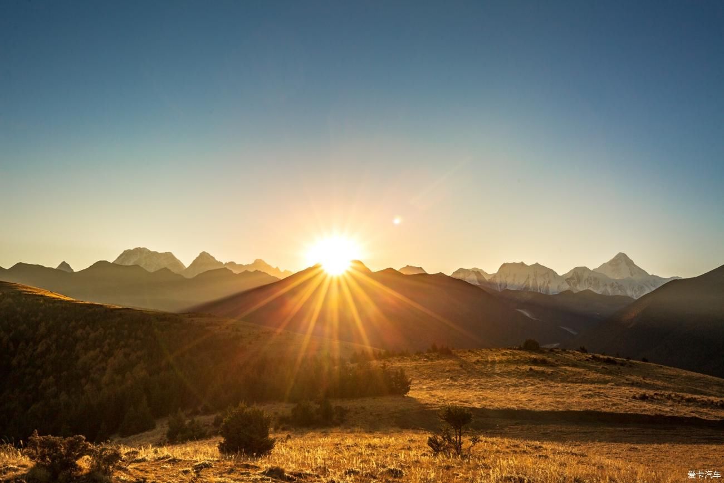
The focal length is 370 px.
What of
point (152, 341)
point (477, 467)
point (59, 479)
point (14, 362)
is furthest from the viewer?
point (152, 341)

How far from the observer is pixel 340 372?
32938 mm

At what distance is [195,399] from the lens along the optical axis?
31578 millimetres

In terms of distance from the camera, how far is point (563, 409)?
25.2 metres

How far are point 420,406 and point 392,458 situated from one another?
42.6ft

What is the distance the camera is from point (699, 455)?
56.8 feet

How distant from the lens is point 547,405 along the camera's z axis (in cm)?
2619

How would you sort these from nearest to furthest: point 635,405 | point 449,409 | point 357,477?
1. point 357,477
2. point 449,409
3. point 635,405

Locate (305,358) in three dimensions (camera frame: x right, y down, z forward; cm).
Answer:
(-615, 1276, 4028)

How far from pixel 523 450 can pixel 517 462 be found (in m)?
3.95

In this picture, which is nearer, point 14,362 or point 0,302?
point 14,362

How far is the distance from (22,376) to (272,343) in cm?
2345

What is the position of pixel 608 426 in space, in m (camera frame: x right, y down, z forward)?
(15.43, 11.54, 23.12)

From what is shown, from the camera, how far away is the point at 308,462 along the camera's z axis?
11.9 meters

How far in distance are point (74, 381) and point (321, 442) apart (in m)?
28.2

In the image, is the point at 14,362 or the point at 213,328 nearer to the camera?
the point at 14,362

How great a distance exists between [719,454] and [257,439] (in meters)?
21.4

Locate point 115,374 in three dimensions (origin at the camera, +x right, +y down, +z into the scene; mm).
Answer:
(-22618, 12191, 33969)

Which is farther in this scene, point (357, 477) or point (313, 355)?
point (313, 355)

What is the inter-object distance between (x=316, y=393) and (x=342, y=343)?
29169 millimetres

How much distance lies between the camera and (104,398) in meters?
29.1

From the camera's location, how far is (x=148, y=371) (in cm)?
3512

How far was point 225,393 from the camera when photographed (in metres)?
31.5
